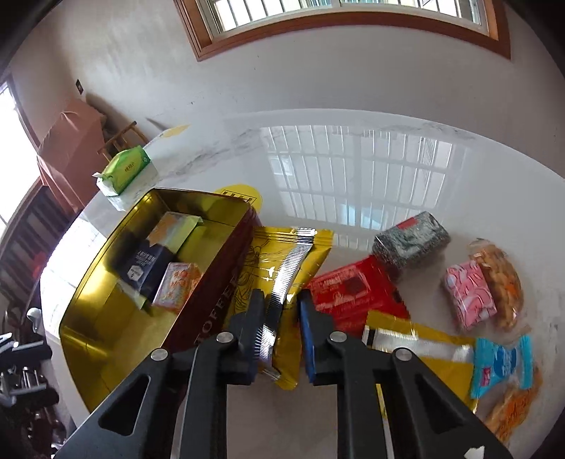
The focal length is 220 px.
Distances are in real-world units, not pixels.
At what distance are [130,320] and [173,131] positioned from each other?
648 millimetres

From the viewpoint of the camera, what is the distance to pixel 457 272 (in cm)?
11.7

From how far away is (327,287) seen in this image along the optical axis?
152 millimetres

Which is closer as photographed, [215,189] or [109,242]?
[109,242]

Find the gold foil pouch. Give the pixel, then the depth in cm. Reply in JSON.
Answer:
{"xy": [279, 259], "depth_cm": 13.5}

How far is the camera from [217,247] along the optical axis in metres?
0.214

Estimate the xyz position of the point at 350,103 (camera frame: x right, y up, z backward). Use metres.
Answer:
(0.311, 0.612, -0.802)

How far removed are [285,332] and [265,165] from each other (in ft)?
0.810

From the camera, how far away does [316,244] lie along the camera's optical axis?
0.419 feet

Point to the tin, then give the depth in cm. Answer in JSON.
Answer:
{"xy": [208, 304], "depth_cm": 14.1}

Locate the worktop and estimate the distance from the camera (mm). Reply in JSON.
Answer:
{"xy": [371, 170], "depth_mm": 241}

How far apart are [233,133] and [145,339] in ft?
1.330

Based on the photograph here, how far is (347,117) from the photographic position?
0.347 meters

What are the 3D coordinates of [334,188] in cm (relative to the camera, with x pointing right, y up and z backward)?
(6.0, 5.8, -23.5)

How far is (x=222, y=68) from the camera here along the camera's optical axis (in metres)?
0.856

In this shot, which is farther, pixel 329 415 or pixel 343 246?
pixel 343 246

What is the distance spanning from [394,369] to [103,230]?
490 millimetres

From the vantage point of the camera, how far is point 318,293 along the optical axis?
151mm

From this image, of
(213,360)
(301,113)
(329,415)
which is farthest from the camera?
(301,113)

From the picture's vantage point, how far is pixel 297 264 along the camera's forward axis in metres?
0.123
